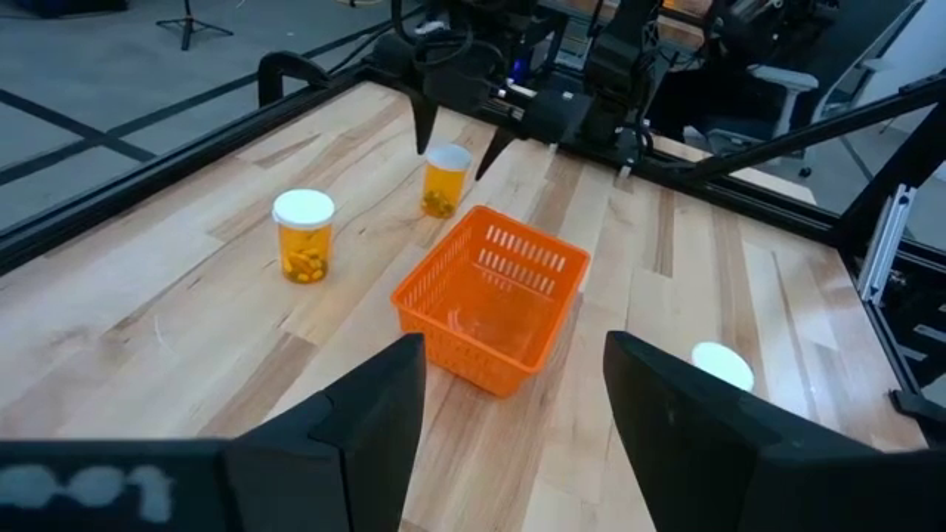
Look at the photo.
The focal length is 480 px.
Horizontal move in the image needed to bring the pill bottle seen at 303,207 to the orange basket seen at 488,293: right.
The pill bottle is the target; the vertical direction the orange basket seen at 488,293 needs to travel in the image is up.
